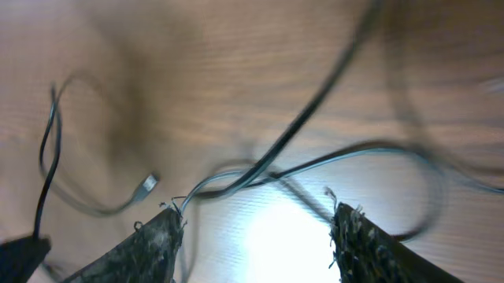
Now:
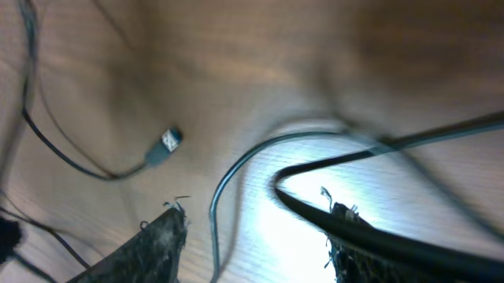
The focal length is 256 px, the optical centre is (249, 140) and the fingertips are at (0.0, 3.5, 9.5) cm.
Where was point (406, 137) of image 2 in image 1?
[282, 172]
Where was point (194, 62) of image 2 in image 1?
[164, 132]
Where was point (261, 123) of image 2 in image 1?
[206, 168]
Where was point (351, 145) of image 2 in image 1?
[256, 178]
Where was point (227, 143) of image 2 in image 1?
[187, 181]
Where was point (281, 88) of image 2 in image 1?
[217, 147]
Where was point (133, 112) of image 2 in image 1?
[125, 164]
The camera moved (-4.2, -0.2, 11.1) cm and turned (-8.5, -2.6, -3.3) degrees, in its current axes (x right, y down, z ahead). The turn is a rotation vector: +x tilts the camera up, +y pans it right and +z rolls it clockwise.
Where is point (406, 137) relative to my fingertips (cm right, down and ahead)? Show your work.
In image 1: (282, 172)
Lens distortion: small
Without the rotation = (282, 172) rotated by (8.5, 2.6, 3.3) degrees = (293, 136)
Disparity in x = 293 - 406 = -113 px
Pixels from centre = 293 - 249 = 44 px
Depth = (focal length · move right - pixels from centre · move ahead) / disparity = (256 · (-4.2) - 44 · 11.1) / (-113) = (-1075.2 - 488.4) / (-113) = -1563.6 / (-113) = 13.8 cm
Right of the camera = (x - centre x) · depth / focal length = (406 - 249) · 13.8 / 256 = 8.5 cm
Down from the camera = (y - centre y) · depth / focal length = (137 - 140) · 13.8 / 256 = -0.2 cm
Offset = (right, down, depth) - fingertips = (8.5, -0.2, 13.8) - (0.0, 3.5, 9.5) = (8.5, -3.7, 4.3) cm
Is that point where the fingertips would close? no
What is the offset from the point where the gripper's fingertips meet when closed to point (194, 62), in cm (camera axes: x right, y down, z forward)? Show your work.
In image 1: (164, 132)
Lens distortion: small, but the point shifts too little to triangulate reliably
Estimated depth ≈ 18.7 cm
Right of the camera = (x - centre x) · depth / focal length = (194 - 249) · 18.7 / 256 = -4.0 cm
Down from the camera = (y - centre y) · depth / focal length = (62 - 140) · 18.7 / 256 = -5.7 cm
Offset = (right, down, depth) - fingertips = (-4.0, -5.7, 18.7) - (0.0, 3.5, 9.5) = (-4.0, -9.2, 9.2) cm
Is that point where the fingertips would close? no
